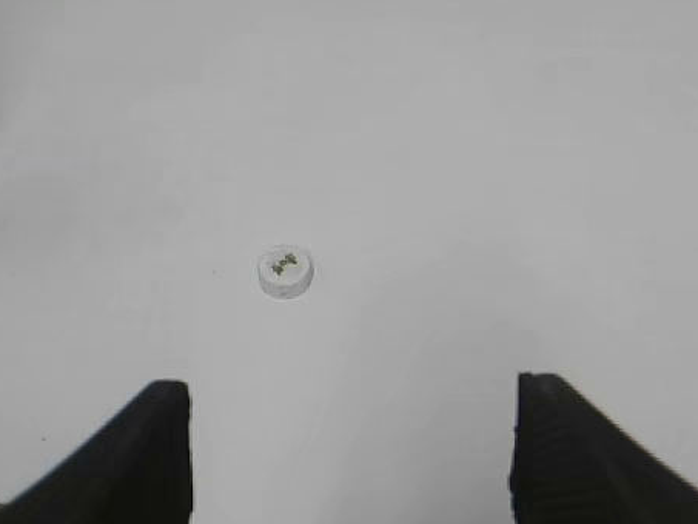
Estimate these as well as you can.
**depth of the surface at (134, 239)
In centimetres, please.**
It's 45 centimetres away.

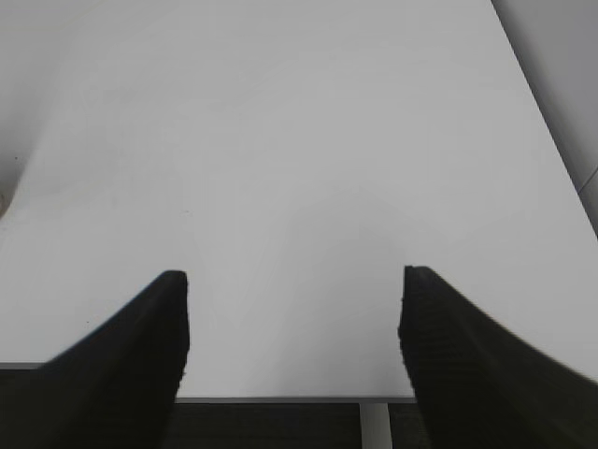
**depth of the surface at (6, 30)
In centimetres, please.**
It's 59 centimetres away.

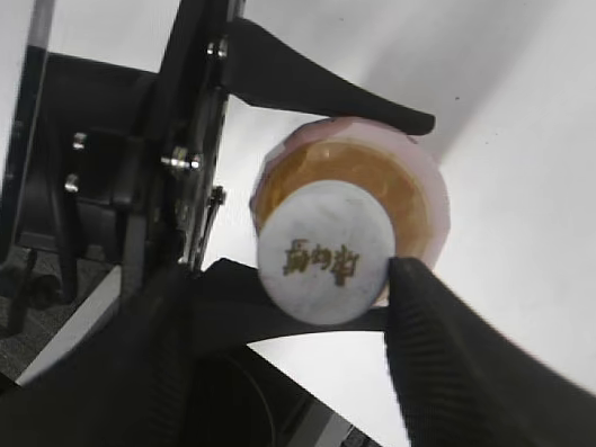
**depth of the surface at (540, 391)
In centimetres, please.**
It's 7 centimetres away.

